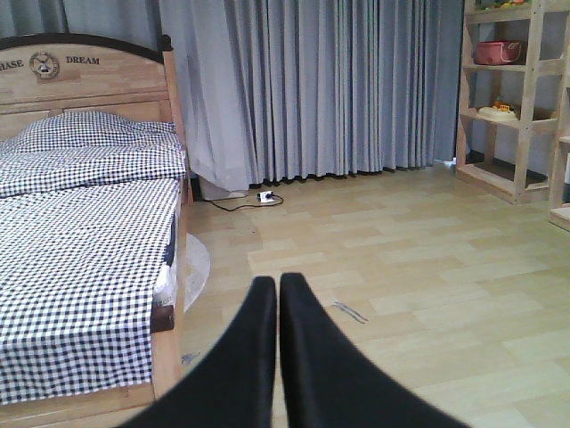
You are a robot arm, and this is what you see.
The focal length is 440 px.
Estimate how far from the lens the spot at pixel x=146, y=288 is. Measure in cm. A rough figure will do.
110

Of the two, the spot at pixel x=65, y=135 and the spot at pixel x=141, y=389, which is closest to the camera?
spot at pixel x=141, y=389

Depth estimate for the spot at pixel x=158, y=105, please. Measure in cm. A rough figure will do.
286

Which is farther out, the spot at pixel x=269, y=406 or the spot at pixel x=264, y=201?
spot at pixel x=264, y=201

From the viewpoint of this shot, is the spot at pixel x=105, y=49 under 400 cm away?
yes

